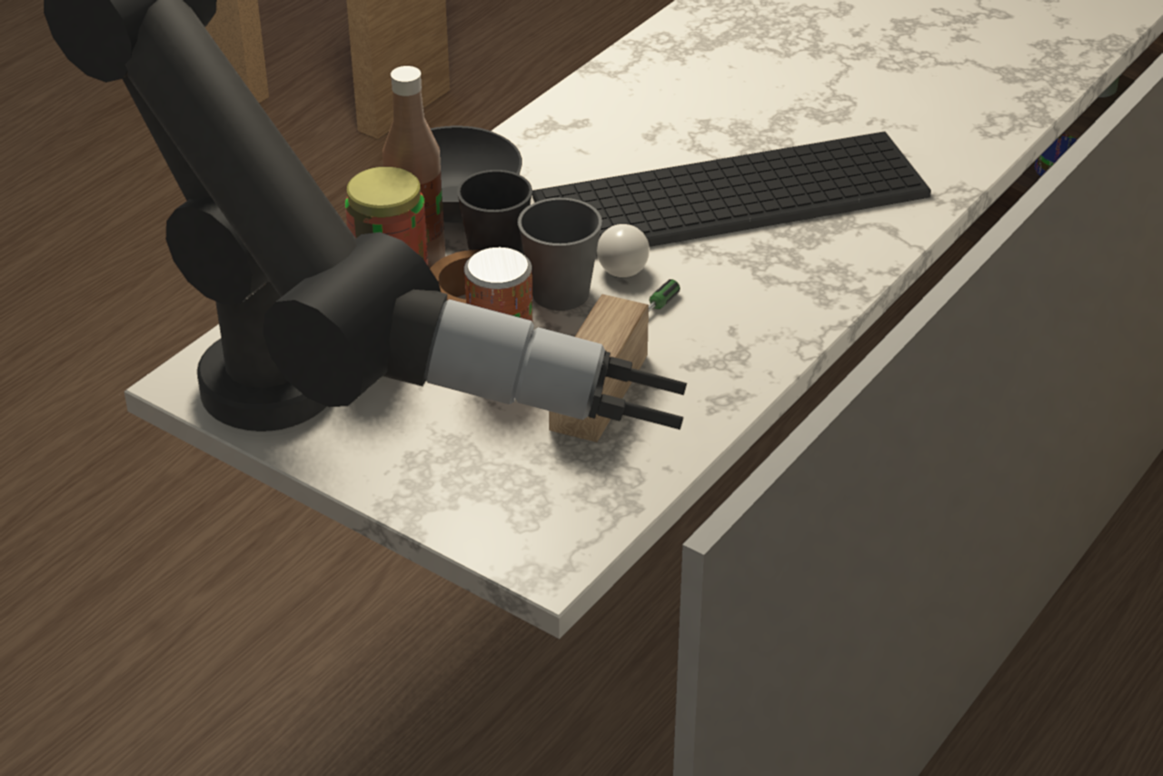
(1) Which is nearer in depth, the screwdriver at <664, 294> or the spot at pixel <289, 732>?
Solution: The screwdriver at <664, 294>.
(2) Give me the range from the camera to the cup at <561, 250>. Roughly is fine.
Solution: 2.0 m.
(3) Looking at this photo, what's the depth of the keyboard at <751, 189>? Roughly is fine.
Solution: 2.2 m.
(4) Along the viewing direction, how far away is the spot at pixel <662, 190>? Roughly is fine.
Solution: 2.3 m.
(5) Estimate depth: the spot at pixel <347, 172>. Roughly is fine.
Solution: 3.4 m.
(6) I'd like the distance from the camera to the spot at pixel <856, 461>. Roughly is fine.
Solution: 1.8 m.
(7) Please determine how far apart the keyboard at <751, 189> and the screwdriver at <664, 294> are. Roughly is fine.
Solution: 0.2 m.
